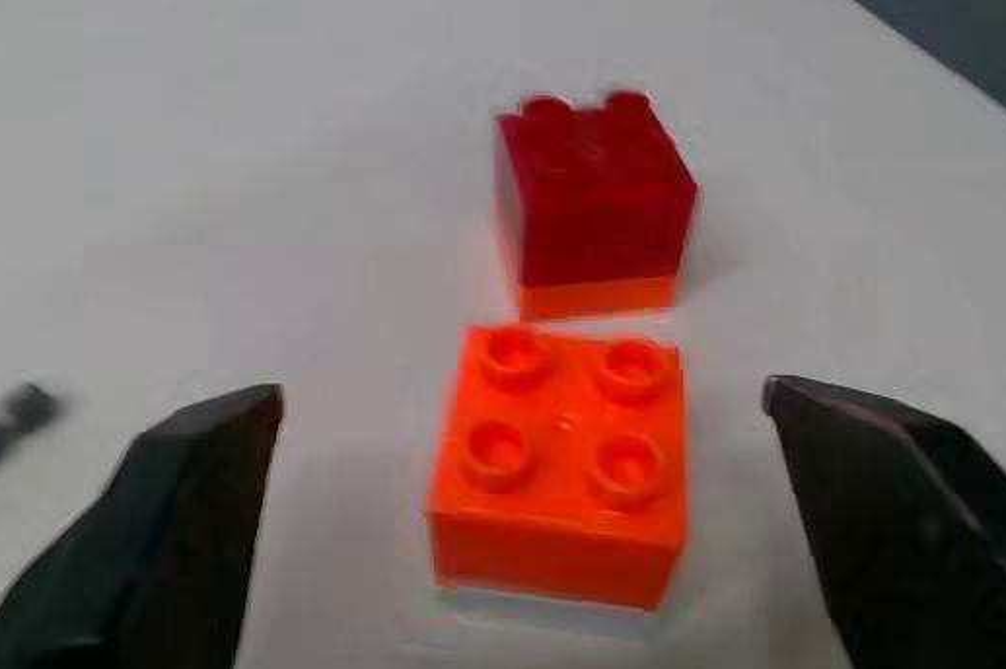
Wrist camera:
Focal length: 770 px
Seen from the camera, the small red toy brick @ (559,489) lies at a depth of ninety-eight millimetres.
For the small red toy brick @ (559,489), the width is thirty-two millimetres.
